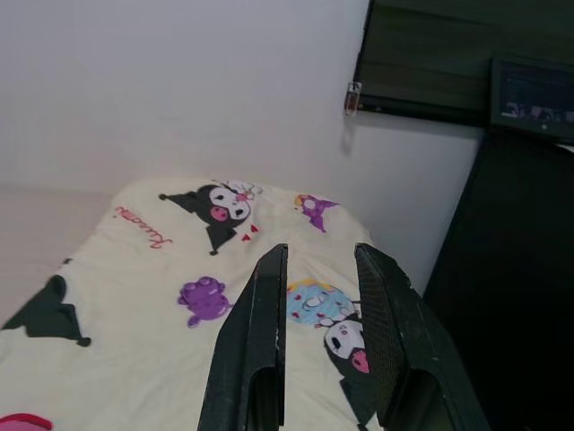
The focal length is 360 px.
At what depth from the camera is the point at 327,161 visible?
3.163 ft

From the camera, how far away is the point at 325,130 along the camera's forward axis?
929 mm

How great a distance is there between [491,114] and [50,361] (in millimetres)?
990

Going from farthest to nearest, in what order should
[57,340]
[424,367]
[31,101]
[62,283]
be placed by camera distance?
[31,101] → [62,283] → [57,340] → [424,367]

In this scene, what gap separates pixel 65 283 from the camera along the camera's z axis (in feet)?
1.956

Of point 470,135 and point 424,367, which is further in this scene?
point 470,135

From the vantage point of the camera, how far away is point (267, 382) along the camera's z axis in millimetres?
70

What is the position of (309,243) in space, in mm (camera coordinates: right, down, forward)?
(50, 73, 827)

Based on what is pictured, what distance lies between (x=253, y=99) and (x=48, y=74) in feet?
1.552

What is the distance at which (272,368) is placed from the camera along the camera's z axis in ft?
0.224

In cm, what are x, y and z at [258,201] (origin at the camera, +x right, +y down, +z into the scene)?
(-7.0, -2.4, 88.8)

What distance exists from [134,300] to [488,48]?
3.061 ft

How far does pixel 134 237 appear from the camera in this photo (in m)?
0.732

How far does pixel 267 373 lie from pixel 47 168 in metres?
1.044

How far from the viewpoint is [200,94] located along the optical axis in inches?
34.24

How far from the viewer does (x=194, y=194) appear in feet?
2.826

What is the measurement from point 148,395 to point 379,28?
83.8cm

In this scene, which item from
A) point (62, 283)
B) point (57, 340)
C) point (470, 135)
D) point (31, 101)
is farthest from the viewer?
point (470, 135)

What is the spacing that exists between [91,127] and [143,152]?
0.429 ft

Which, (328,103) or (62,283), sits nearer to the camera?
(62,283)

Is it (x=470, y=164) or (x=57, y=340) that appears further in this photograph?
(x=470, y=164)

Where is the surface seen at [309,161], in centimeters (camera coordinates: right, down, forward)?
(5.8, -13.2, 96.1)

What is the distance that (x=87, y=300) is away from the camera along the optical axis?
0.582m
